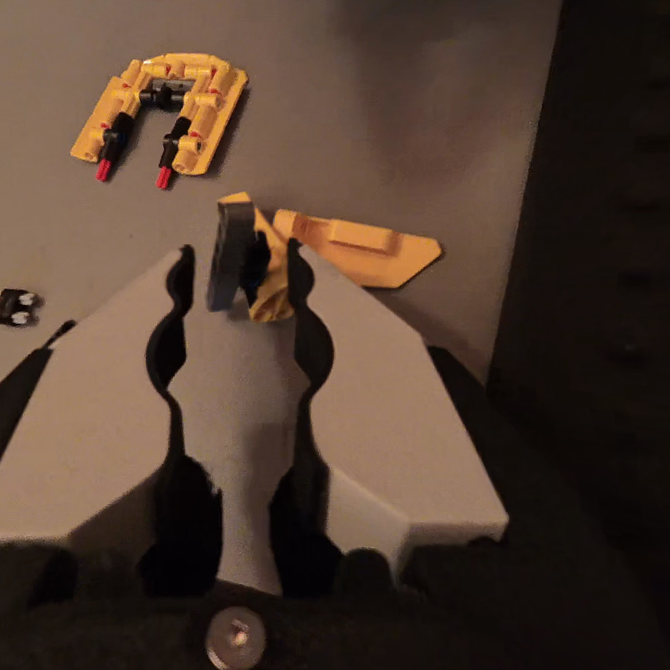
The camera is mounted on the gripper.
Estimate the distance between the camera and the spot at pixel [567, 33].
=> 181 mm
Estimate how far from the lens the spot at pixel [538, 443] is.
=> 136 mm
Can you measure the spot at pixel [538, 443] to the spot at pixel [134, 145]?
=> 192 mm
